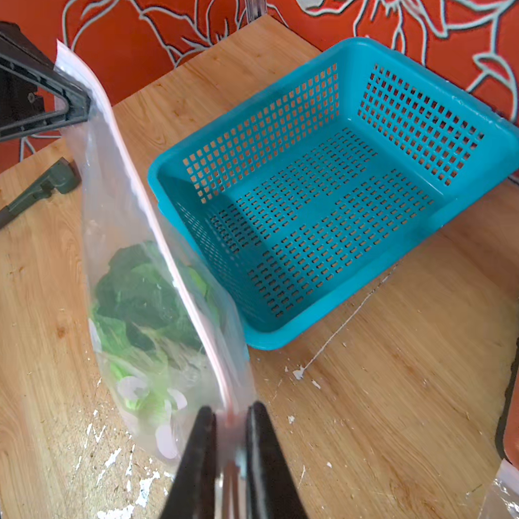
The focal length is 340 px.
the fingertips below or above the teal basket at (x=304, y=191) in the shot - Below.
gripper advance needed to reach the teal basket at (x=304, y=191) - 39.7 centimetres.
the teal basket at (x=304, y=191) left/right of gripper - Right.
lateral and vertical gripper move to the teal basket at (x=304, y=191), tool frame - Right 10.0 centimetres, down 8.2 centimetres.
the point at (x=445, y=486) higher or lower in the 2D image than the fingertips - Lower.
